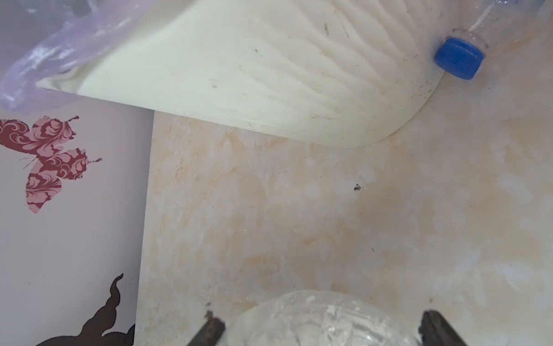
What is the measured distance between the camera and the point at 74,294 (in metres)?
0.67

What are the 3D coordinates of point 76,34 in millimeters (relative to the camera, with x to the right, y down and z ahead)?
(-59, -40, 102)

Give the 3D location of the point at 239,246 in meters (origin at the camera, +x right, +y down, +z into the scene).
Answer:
(-0.048, 0.094, 0.451)

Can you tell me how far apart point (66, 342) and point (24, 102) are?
0.68 m

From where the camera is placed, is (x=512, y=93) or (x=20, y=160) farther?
(x=20, y=160)

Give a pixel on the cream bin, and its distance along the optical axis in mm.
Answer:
[277,35], 149 mm

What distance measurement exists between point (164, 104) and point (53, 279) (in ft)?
2.03

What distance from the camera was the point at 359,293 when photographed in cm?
29.8

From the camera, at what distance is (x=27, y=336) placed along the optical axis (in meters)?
0.62

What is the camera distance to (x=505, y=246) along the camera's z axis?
0.21m

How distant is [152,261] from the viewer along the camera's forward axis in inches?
25.41

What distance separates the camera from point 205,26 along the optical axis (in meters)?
0.13

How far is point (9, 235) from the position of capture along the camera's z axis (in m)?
0.63

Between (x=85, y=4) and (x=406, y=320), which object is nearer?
(x=85, y=4)

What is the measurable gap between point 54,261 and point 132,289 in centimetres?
15.3

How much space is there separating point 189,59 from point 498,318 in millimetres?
256

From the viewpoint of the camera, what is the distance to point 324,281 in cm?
33.1

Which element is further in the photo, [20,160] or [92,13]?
[20,160]
